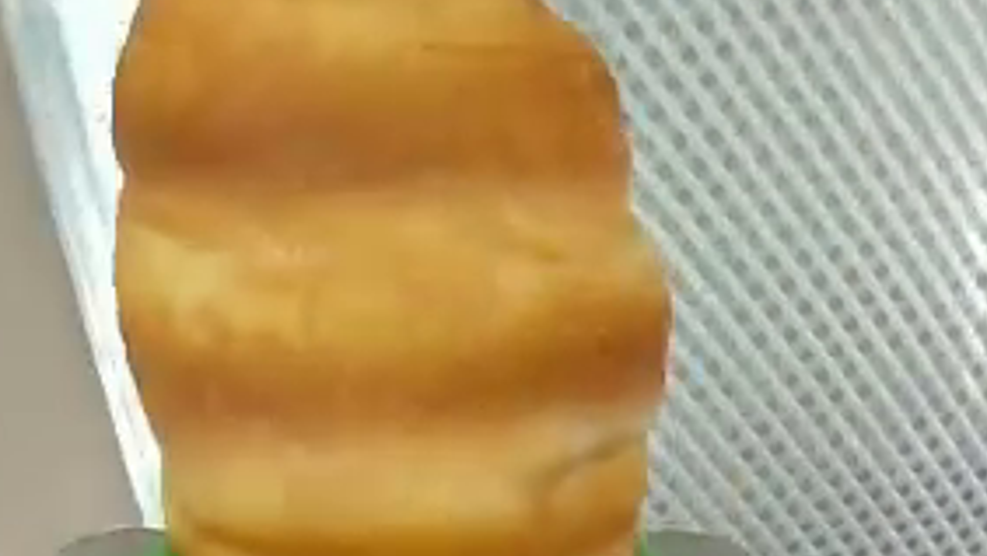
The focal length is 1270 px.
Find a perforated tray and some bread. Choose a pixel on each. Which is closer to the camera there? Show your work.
Perforated tray: at (890, 40), depth ≈ 28.5 cm
Bread: at (390, 295), depth ≈ 9.8 cm
Compare the depths: 9.8 < 28.5
Answer: bread
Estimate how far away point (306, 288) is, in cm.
9.8
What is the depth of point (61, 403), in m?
0.323
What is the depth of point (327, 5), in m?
0.099
